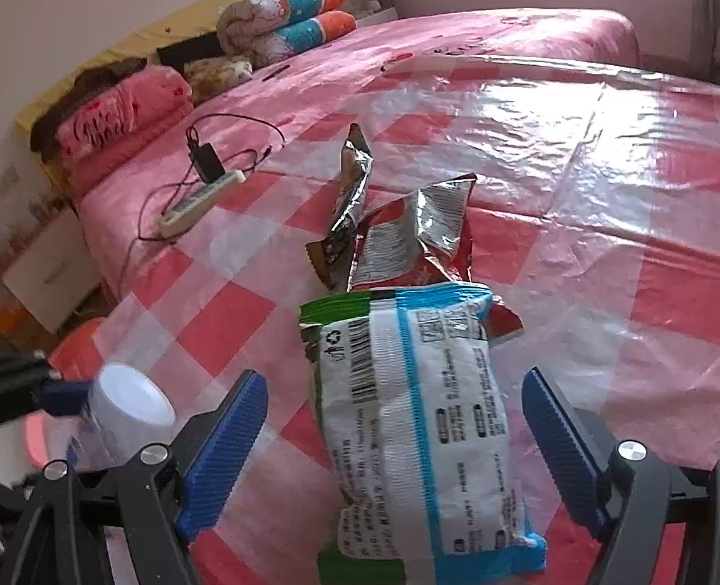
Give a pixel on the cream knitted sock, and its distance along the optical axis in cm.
I'd need a view that shows the cream knitted sock, and this one doesn't.
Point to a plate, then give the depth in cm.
I don't see a plate.
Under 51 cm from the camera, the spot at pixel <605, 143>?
yes
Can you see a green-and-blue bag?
yes
